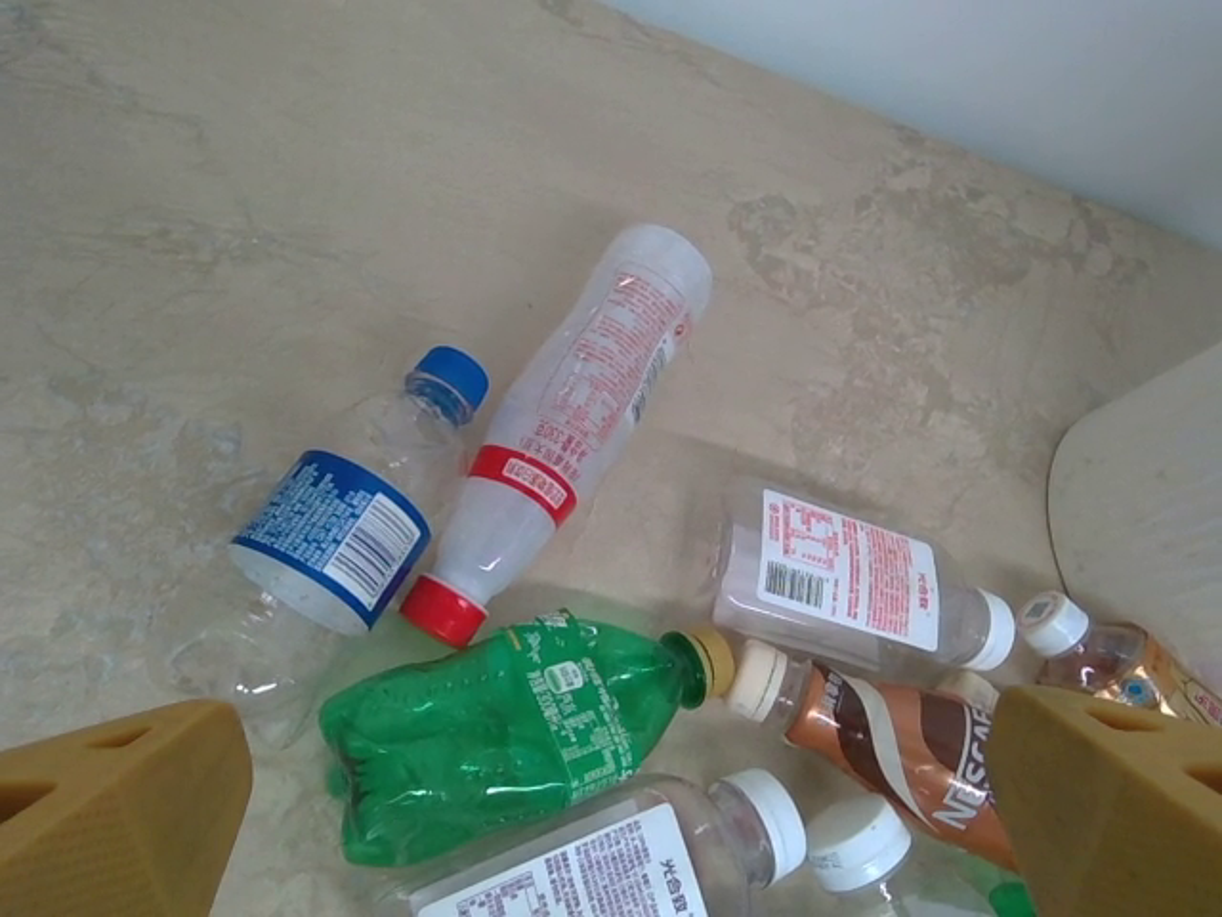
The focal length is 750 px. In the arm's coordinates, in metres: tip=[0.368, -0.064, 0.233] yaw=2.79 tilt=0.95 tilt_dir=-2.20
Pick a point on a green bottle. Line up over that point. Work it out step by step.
Green bottle: at (482, 740)
Spot straight below the gripper: (419, 772)
Gap right in the picture ≈ 0.021 m
Gap up in the picture ≈ 0.011 m
Picture right, in the arm's axes = (cos(yaw), sin(yaw)) = (cos(2.79), sin(2.79)) = (-0.939, 0.344)
Picture up, in the arm's axes = (-sin(yaw), cos(yaw)) = (-0.344, -0.939)
Move = gap right × picture right + gap up × picture up = 0.021 × (-0.939, 0.344) + 0.011 × (-0.344, -0.939) = (-0.024, -0.003) m
Target = tip + move = (0.368, -0.064) + (-0.024, -0.003) = (0.344, -0.067) m
Length of the move = √((-0.024)² + (-0.003)²) = 0.024 m
Lined up already (within 0.02 m)? 0.024 ≥ 0.02, so no
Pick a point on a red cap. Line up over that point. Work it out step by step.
Red cap: at (447, 616)
Spot straight below the gripper: (419, 772)
Gap right in the picture ≈ 0.008 m
Gap up in the picture ≈ 0.055 m
Picture right, in the arm's axes = (cos(yaw), sin(yaw)) = (cos(2.79), sin(2.79)) = (-0.939, 0.344)
Picture up, in the arm's axes = (-sin(yaw), cos(yaw)) = (-0.344, -0.939)
Move = gap right × picture right + gap up × picture up = 0.008 × (-0.939, 0.344) + 0.055 × (-0.344, -0.939) = (-0.026, -0.049) m
Target = tip + move = (0.368, -0.064) + (-0.026, -0.049) = (0.342, -0.113) m
Length of the move = √((-0.026)² + (-0.049)²) = 0.055 m
Lined up already (within 0.02 m)? 0.055 ≥ 0.02, so no
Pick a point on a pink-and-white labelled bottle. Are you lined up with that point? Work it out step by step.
Pink-and-white labelled bottle: at (569, 411)
Spot straight below the gripper: (419, 772)
Gap right in the picture ≈ 0.043 m
Gap up in the picture ≈ 0.134 m
Picture right, in the arm's axes = (cos(yaw), sin(yaw)) = (cos(2.79), sin(2.79)) = (-0.939, 0.344)
Picture up, in the arm's axes = (-sin(yaw), cos(yaw)) = (-0.344, -0.939)
Move = gap right × picture right + gap up × picture up = 0.043 × (-0.939, 0.344) + 0.134 × (-0.344, -0.939) = (-0.086, -0.111) m
Target = tip + move = (0.368, -0.064) + (-0.086, -0.111) = (0.282, -0.175) m
Length of the move = √((-0.086)² + (-0.111)²) = 0.140 m
Lined up (within 0.02 m)? 0.140 ≥ 0.02, so no
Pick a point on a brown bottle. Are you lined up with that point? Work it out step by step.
Brown bottle: at (909, 744)
Spot straight below the gripper: (419, 772)
Gap right in the picture ≈ 0.188 m
Gap up in the picture ≈ 0.015 m
Picture right, in the arm's axes = (cos(yaw), sin(yaw)) = (cos(2.79), sin(2.79)) = (-0.939, 0.344)
Picture up, in the arm's axes = (-sin(yaw), cos(yaw)) = (-0.344, -0.939)
Move = gap right × picture right + gap up × picture up = 0.188 × (-0.939, 0.344) + 0.015 × (-0.344, -0.939) = (-0.182, 0.051) m
Target = tip + move = (0.368, -0.064) + (-0.182, 0.051) = (0.186, -0.013) m
Length of the move = √((-0.182)² + 0.051²) = 0.189 m
Lined up (within 0.02 m)? 0.189 ≥ 0.02, so no
